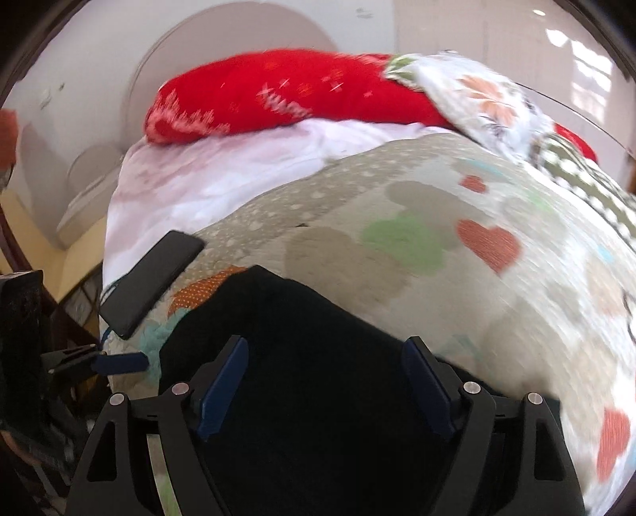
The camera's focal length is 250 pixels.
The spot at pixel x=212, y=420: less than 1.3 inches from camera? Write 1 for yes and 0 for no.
0
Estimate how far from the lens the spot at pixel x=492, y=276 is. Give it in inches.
About 8.2 inches from the camera.
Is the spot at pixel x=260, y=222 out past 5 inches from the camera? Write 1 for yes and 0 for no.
1
